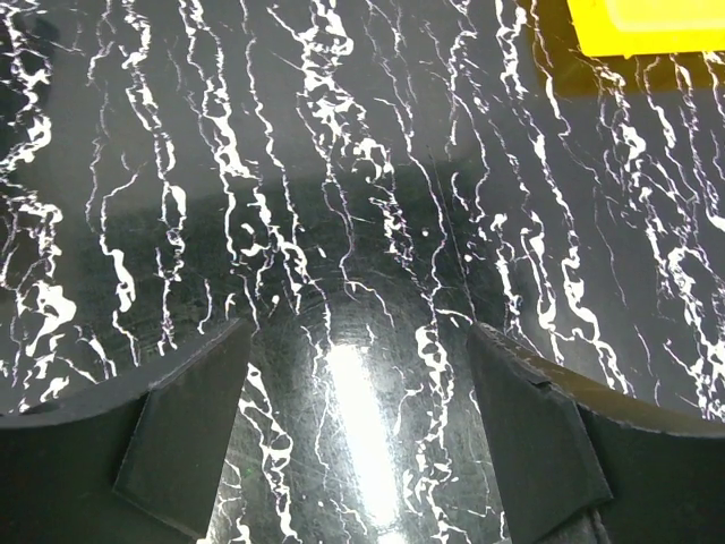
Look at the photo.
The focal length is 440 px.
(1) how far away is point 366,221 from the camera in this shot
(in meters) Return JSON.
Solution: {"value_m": 0.419}
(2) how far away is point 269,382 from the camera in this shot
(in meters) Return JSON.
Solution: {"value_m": 0.375}
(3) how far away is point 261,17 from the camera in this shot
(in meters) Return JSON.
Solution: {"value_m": 0.433}
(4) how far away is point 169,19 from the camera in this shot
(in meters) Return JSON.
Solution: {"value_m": 0.413}
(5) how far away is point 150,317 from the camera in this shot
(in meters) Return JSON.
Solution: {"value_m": 0.364}
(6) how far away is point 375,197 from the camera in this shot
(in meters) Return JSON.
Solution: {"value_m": 0.425}
